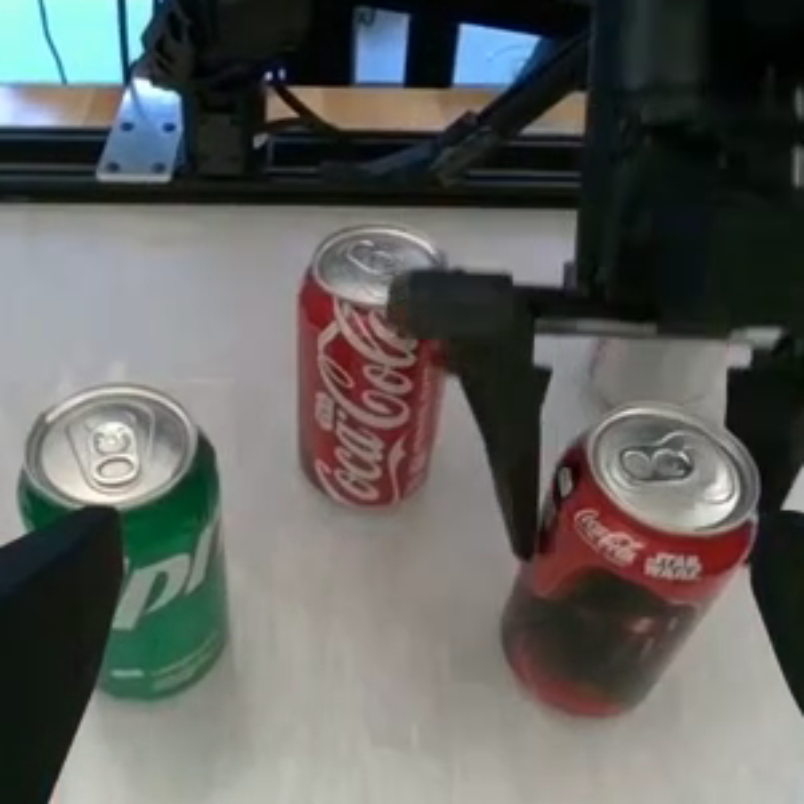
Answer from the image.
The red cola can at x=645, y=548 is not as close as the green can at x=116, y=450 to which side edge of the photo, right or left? left
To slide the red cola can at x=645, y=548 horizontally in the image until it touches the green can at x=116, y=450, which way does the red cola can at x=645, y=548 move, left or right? left
